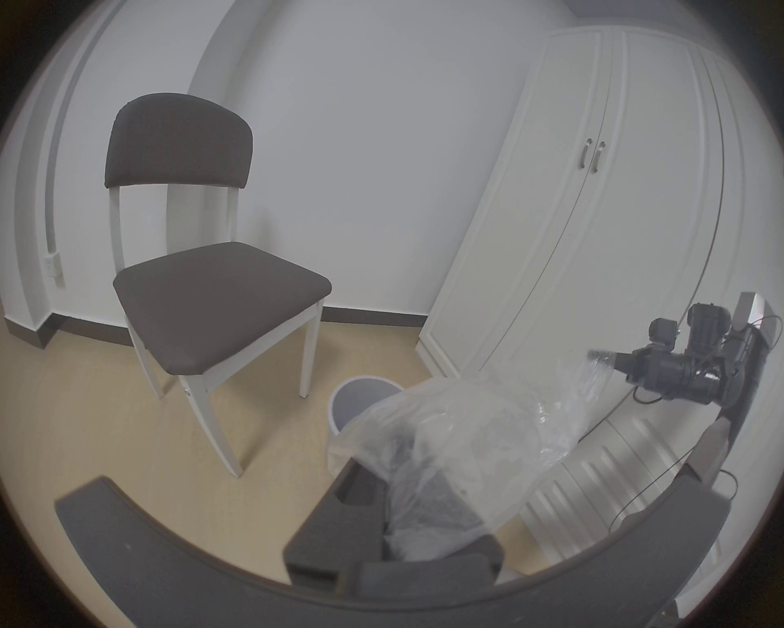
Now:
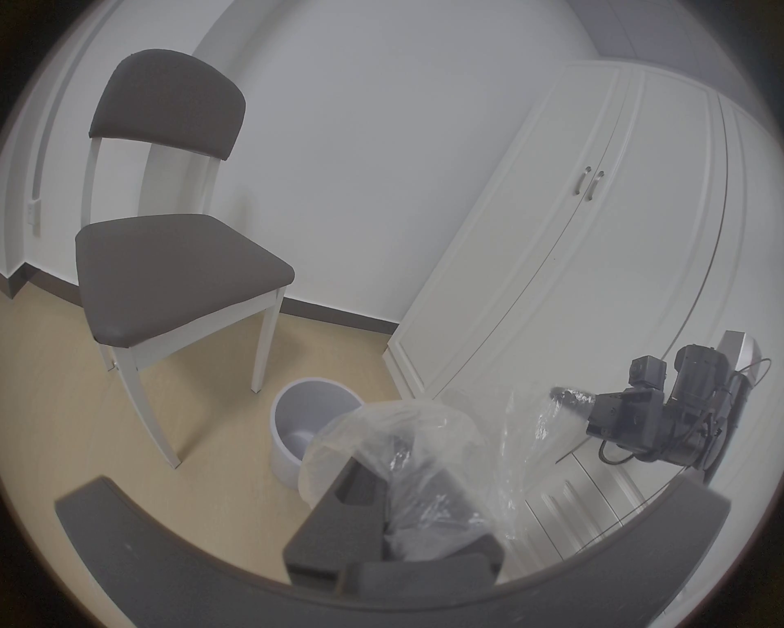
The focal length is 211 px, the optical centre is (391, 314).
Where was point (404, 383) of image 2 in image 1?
[440, 372]
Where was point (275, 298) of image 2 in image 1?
[316, 309]
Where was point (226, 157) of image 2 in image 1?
[243, 185]
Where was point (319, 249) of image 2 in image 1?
[343, 255]
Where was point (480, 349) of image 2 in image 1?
[510, 330]
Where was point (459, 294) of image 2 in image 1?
[483, 280]
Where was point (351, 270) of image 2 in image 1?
[376, 271]
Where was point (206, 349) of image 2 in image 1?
[251, 364]
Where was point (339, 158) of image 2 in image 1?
[348, 167]
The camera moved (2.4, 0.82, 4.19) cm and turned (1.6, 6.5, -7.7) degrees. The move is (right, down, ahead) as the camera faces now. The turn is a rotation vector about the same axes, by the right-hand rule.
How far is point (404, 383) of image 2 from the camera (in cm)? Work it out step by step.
Same point in image 1: (440, 372)
Lens distortion: small
With the camera's turn undone = (440, 372) rotated by (-1.6, -6.5, 7.7) degrees = (407, 382)
Parallax in x = 407 − 404 = 3 px, too small to triangulate
Estimated depth ≈ 91.9 cm
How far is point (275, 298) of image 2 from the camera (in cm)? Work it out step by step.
Same point in image 1: (316, 309)
Lens distortion: too large to triangulate
Estimated depth ≈ 44.0 cm
